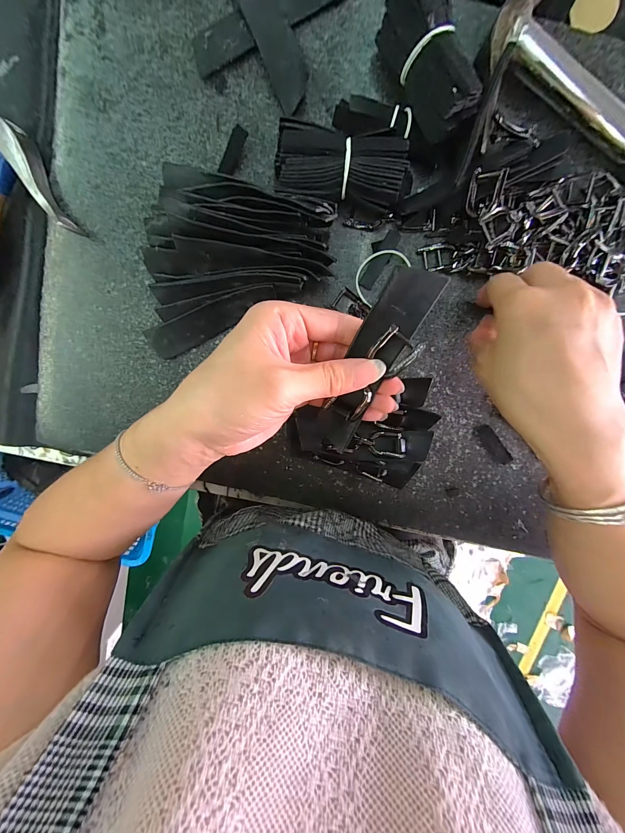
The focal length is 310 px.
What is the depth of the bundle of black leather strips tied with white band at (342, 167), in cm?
22.4
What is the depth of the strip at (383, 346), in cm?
18.9
